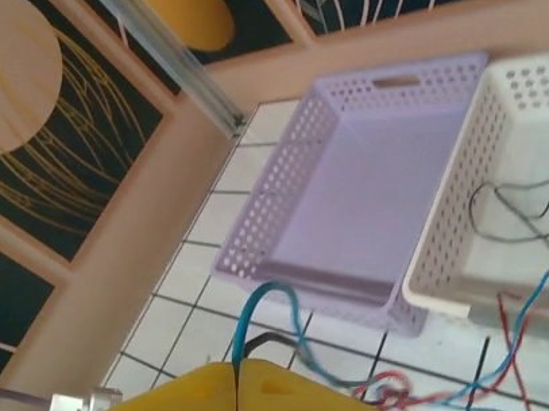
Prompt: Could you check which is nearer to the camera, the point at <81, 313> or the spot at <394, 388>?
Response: spot at <394, 388>

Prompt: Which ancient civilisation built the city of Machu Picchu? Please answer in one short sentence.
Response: Machu Picchu was built by the Inca civilisation.

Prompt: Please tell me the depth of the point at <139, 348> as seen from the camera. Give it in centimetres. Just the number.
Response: 77.5

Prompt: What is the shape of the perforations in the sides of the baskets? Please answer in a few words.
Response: Small and round.

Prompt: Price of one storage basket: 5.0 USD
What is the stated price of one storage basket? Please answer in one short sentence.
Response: The stated price of one storage basket is 5.0 USD.

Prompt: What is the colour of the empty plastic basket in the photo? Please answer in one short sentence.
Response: The empty basket is light purple.

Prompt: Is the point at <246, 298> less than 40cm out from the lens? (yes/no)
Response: No

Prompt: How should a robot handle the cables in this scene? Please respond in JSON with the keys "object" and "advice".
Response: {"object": "cables", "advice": "Grasp one cable gently at a free section, lift it slowly, and avoid pulling hard on any tangled part."}

